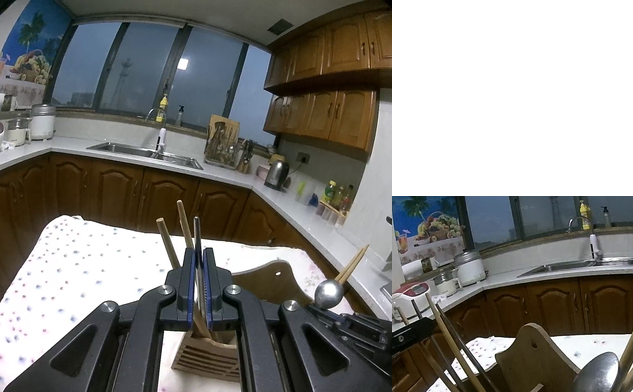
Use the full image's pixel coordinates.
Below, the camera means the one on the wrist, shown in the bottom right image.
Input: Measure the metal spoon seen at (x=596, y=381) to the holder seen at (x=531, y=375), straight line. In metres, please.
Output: ~0.091m
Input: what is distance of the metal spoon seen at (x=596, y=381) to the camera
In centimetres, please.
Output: Approximately 8.3cm.
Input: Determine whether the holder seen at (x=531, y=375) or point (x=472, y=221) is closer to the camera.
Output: The holder seen at (x=531, y=375) is closest.
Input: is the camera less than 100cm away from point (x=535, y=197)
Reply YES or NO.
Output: NO
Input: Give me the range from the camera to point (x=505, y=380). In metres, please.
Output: Estimated at 0.210m.
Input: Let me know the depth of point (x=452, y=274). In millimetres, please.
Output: 1611mm, roughly.
